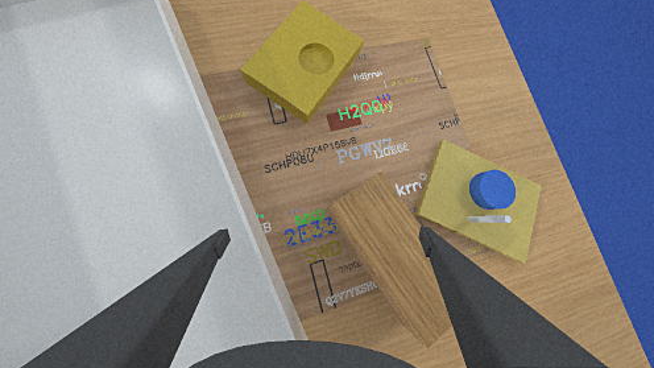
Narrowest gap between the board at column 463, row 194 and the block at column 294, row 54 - 111 millimeters
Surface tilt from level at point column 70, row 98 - 0 degrees
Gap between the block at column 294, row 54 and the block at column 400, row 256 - 70 millimeters
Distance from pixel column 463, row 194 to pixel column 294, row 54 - 191 millimeters
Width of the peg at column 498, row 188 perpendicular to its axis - 33 millimeters
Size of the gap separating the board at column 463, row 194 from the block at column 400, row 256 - 17 millimeters
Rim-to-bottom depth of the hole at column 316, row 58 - 6 millimeters
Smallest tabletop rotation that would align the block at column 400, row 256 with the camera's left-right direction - 56 degrees
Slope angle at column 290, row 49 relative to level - 0 degrees
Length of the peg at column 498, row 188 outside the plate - 14 millimeters
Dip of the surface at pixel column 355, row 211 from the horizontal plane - 0 degrees
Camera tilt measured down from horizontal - 80 degrees
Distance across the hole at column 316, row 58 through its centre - 31 millimeters
